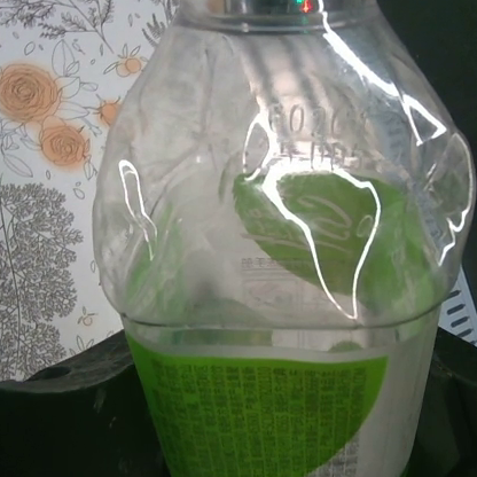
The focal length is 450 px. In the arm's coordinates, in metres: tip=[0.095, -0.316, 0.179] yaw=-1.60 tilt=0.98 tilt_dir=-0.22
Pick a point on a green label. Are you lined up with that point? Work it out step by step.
Green label: pixel (245, 427)
Going straight down, the gripper lands at: (223, 281)
Offset right in the image ≈ -0.028 m (measured in the arm's xy plane; from this camera angle, the point appears right of the landing spot)
Offset up in the image ≈ -0.018 m
Image right, in the arm's axes = (cos(yaw), sin(yaw)) = (cos(-1.60), sin(-1.60)) = (-0.029, -1.000)
Image up, in the arm's axes = (-sin(yaw), cos(yaw)) = (1.000, -0.029)
Move = offset right × image right + offset up × image up = -0.028 × (-0.029, -1.000) + (-0.018) × (1.000, -0.029) = (-0.017, 0.029) m
Goal = tip + move = (0.095, -0.316) + (-0.017, 0.029) = (0.078, -0.287) m
Distance to move = √((-0.017)² + 0.029²) = 0.034 m
Lined up (within 0.02 m)? 0.034 ≥ 0.02, so no
